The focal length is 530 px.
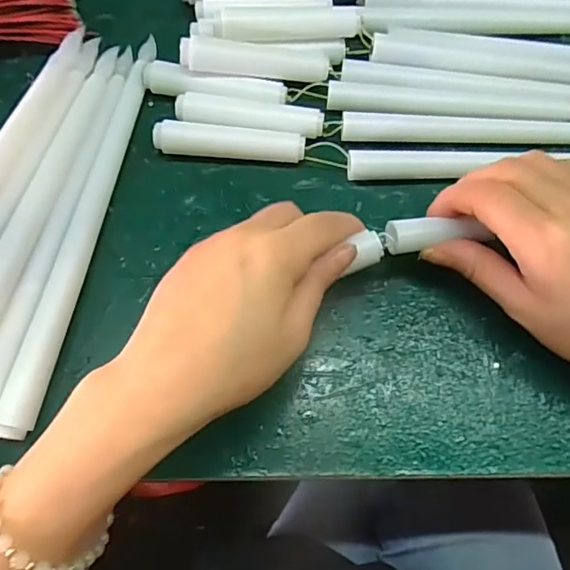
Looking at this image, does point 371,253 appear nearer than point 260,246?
No

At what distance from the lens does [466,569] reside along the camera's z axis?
419mm

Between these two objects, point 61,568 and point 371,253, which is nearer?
point 61,568

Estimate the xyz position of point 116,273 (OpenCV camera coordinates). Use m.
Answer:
(-0.094, -0.006, 0.295)

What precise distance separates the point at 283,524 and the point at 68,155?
39.8 cm

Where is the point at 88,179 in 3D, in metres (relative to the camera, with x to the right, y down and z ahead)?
(-0.113, -0.060, 0.303)

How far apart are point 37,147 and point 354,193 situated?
0.591 feet

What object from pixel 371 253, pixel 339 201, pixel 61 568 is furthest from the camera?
pixel 339 201

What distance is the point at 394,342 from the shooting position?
0.282 meters

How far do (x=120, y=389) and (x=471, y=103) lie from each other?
0.879 feet

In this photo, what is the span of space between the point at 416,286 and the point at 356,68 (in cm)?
13.9

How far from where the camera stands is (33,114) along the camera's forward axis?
291 mm

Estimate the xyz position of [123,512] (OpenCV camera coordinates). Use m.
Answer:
(-0.293, 0.412, 0.959)

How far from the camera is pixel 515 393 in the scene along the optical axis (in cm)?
27.1

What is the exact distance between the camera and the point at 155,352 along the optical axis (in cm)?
20.2

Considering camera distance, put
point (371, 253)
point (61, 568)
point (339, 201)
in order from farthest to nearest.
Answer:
point (339, 201) → point (371, 253) → point (61, 568)

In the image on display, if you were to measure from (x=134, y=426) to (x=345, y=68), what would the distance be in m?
0.243

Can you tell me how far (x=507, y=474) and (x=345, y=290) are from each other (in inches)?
4.80

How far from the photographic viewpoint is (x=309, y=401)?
27.3 centimetres

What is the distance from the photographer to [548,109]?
322 mm

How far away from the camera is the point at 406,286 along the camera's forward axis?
0.291m

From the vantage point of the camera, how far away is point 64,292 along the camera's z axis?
0.285 m
